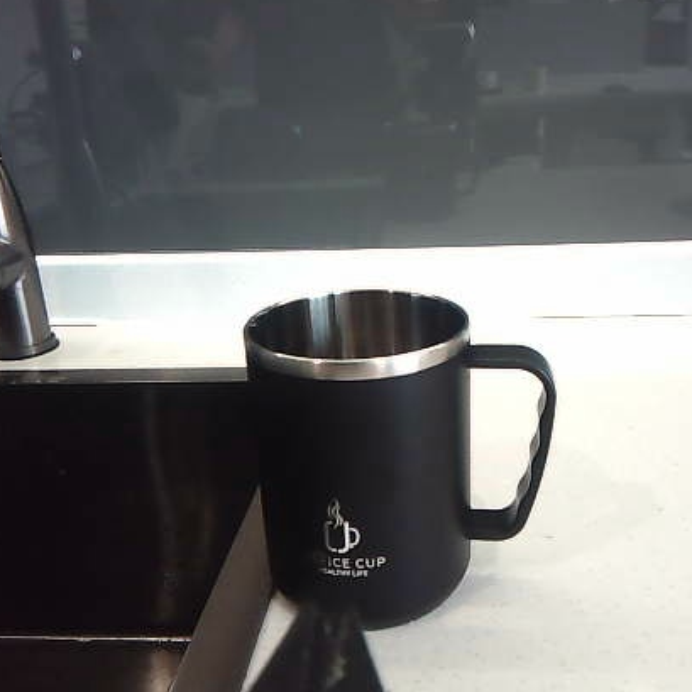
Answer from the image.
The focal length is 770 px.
Input: Gripper aimed at the mug located at (357, 374), within 1.8 inches? (yes/no)
Output: no
Input: Work out how far the mug located at (357, 374) is from the camera's viewpoint.
Output: 9.9 inches
